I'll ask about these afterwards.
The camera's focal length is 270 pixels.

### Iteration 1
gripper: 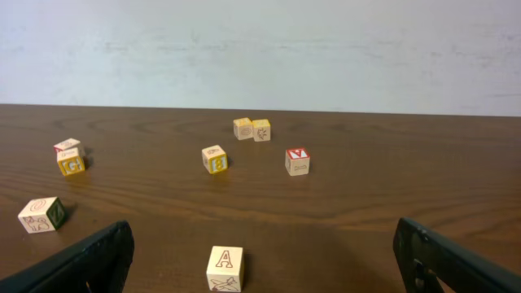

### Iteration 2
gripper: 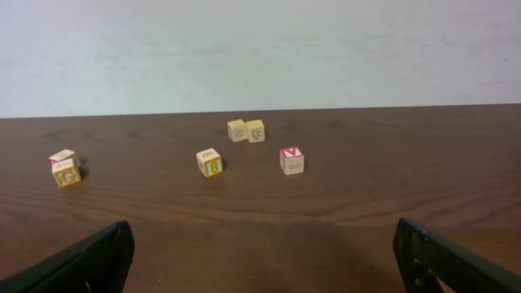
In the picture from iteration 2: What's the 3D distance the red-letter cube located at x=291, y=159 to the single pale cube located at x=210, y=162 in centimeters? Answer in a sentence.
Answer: The distance is about 12.1 centimetres.
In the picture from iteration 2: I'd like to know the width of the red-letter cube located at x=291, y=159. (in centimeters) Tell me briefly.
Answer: About 3.5 centimetres.
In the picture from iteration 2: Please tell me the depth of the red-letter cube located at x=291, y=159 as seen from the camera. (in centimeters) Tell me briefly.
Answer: Approximately 38.7 centimetres.
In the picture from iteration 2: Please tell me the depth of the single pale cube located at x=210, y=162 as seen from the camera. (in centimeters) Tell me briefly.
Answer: 39.9 centimetres.
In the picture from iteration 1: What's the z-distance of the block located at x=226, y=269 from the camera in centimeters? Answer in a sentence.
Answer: It's about 23.5 centimetres away.
